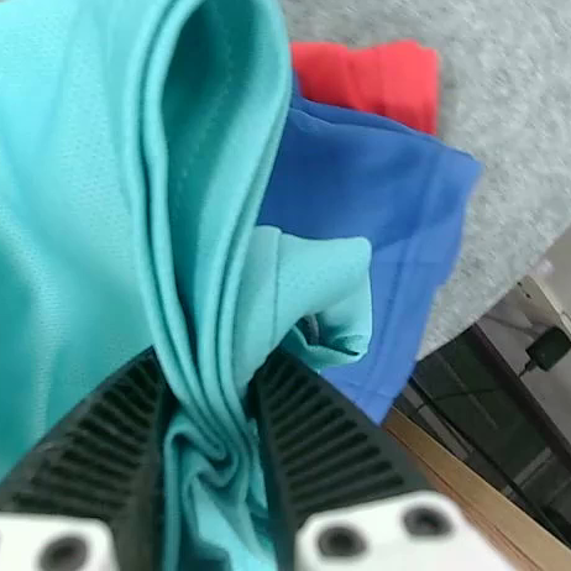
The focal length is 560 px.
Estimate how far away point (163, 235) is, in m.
0.10
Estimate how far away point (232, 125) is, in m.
0.11
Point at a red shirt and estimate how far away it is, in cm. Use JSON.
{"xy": [368, 78], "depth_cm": 23.9}
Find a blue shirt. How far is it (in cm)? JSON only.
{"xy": [378, 213], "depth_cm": 23.9}
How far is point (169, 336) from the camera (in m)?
0.11
